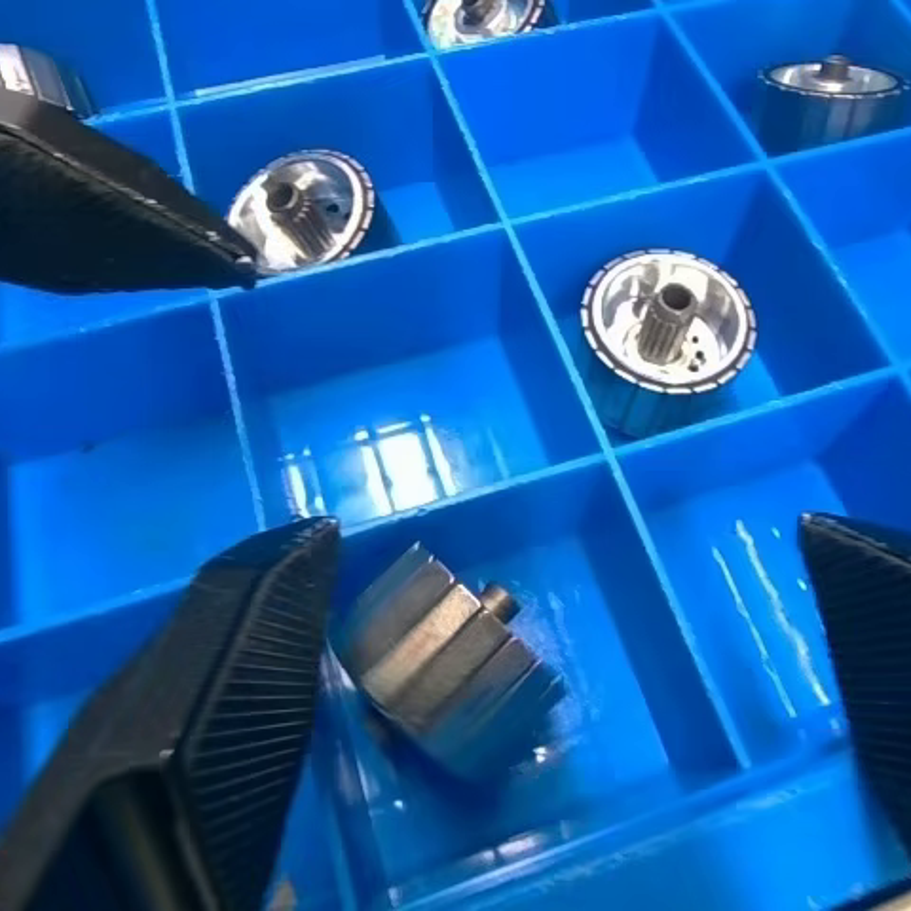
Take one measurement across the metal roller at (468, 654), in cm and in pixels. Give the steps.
Actual span ≈ 2.8 cm
Endpoints: (397, 726), (521, 603)
Apparent span = √((521 - 397)² + (726 - 603)²) = 175 px
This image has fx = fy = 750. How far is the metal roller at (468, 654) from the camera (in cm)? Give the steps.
Distance from the camera = focal length × actual span / apparent span = 750 × 2.8 / 175 = 12.0 cm
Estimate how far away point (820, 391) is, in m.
0.132
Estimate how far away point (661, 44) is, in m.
0.176
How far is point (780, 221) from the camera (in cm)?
15.6
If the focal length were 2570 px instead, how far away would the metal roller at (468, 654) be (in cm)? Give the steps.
Distance from the camera = focal length × actual span / apparent span = 2570 × 2.8 / 175 = 41.1 cm
